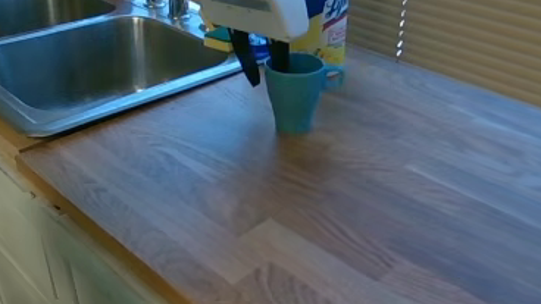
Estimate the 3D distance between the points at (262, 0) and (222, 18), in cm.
10.9
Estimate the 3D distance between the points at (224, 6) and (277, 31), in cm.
11.3
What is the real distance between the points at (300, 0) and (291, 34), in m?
0.04
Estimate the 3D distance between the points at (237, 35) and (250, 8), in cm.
8.1
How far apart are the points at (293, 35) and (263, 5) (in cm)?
5.8
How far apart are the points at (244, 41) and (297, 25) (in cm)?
13.9
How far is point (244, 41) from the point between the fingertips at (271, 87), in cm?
7.6
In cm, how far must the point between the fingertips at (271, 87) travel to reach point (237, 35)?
8.9
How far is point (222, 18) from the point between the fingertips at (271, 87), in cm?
12.1
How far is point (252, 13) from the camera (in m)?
0.77
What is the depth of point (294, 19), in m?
0.72
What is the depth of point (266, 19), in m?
0.75
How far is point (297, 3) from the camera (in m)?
0.72
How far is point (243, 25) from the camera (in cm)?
79.9
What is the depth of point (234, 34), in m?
0.84
